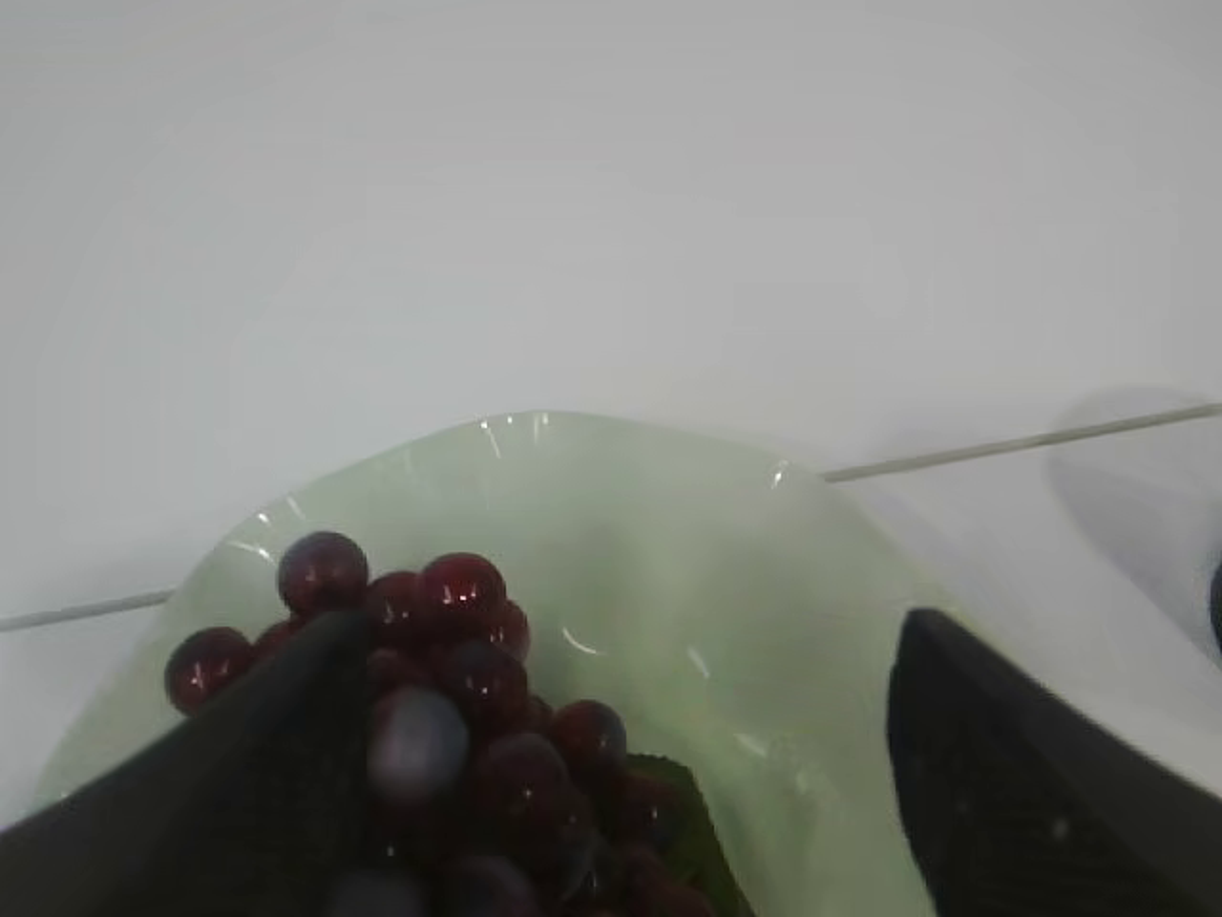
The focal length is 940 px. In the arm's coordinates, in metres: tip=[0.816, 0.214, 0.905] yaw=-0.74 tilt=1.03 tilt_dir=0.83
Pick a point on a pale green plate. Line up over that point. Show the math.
Pale green plate: pixel (726, 575)
Where the gripper would land: (616, 907)
Offset right in the image ≈ 0.029 m
Offset up in the image ≈ 0.077 m
Image right, in the arm's axes = (cos(yaw), sin(yaw)) = (cos(-0.74), sin(-0.74)) = (0.738, -0.674)
Image up, in the arm's axes = (-sin(yaw), cos(yaw)) = (0.674, 0.738)
Move = offset right * image right + offset up * image up = 0.029 * (0.738, -0.674) + 0.077 * (0.674, 0.738) = (0.073, 0.037) m
New position = tip + move = (0.816, 0.214) + (0.073, 0.037) = (0.889, 0.251) m
Length of the move = sqrt(0.073^2 + 0.037^2) = 0.082 m
Lined up before the move (within 0.02 m)? 0.082 >= 0.02, so no
